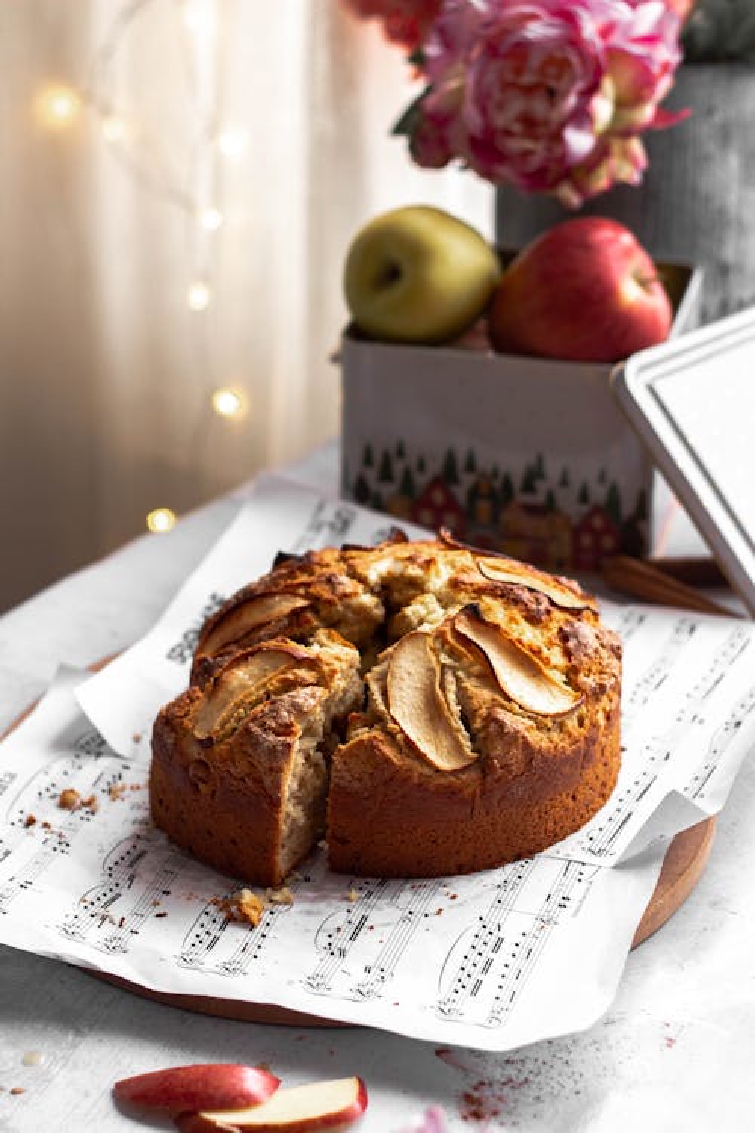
depth reading for the green apple @ (419, 275) = 111.2 cm
depth to the thin apple slice on table @ (198, 1086) = 78.7 cm
farthest of the apple cake @ (390, 715) and the decorative tin box = the decorative tin box
more distant: the spot at (104, 346) or the spot at (369, 357) = the spot at (104, 346)
farther of the spot at (473, 378) and the spot at (12, 461) = the spot at (12, 461)
lens-to-red apple @ (580, 295) distance = 109.6 cm
straight-line distance the green apple @ (419, 275) to the decorative tin box @ (502, 446) = 9.4 cm
the apple cake @ (390, 715) to the red apple @ (580, 295) dist = 29.1 cm
